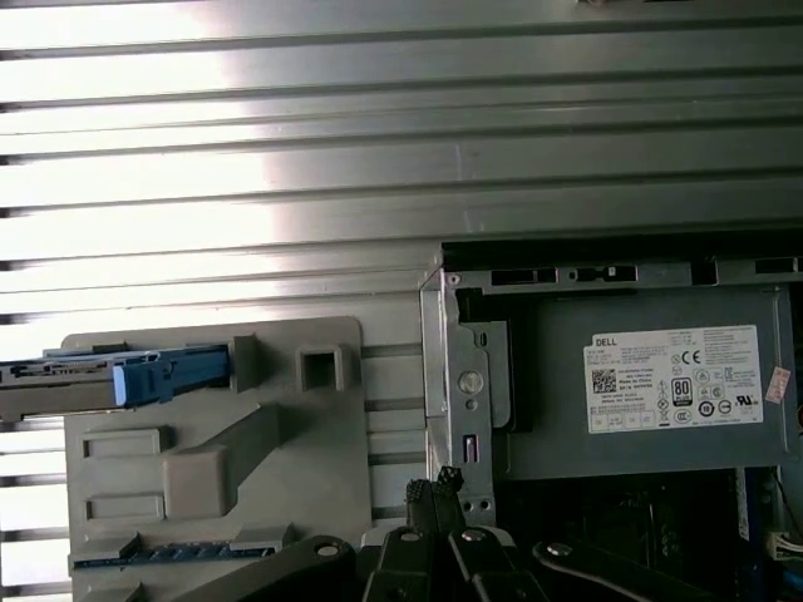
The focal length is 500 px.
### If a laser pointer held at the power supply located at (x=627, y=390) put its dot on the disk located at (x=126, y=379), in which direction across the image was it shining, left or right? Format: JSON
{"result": "left"}

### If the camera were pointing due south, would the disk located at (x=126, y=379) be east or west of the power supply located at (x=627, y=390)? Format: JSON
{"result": "east"}

